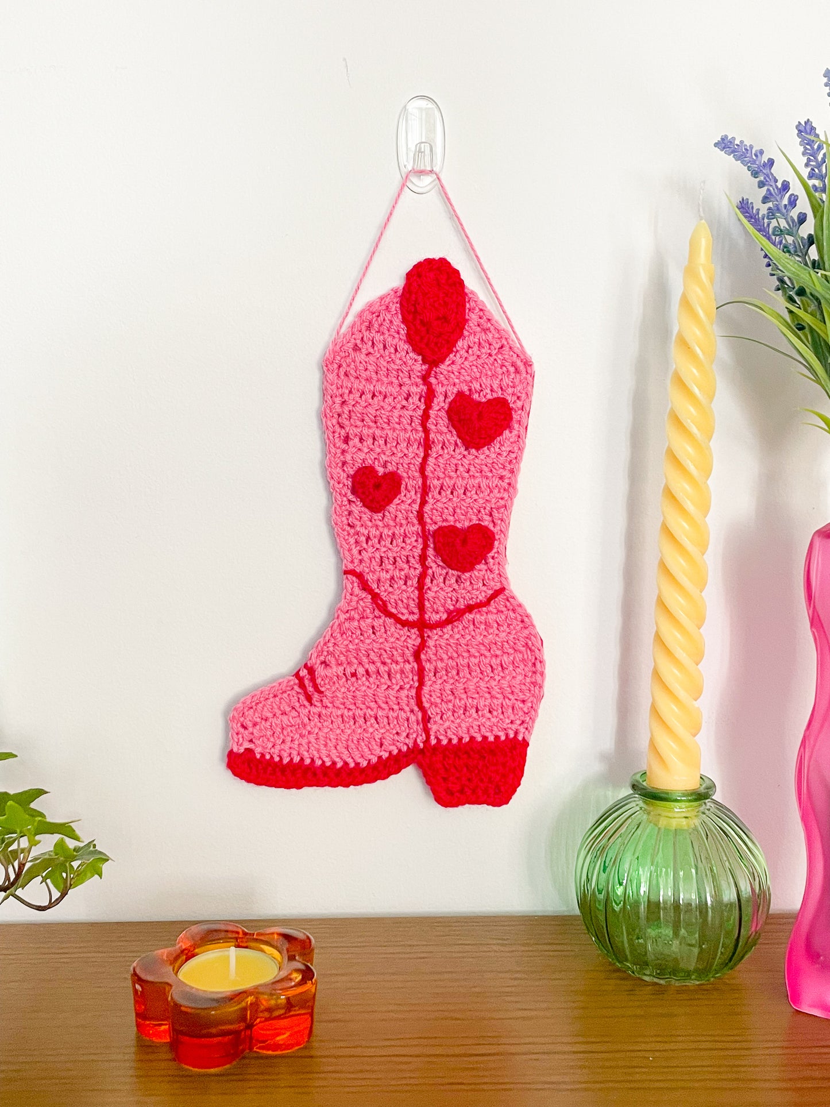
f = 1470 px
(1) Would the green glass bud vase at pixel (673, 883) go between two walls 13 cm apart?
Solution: yes
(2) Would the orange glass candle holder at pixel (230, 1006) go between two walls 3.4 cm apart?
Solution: no
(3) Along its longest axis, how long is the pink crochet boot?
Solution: 23.5 cm
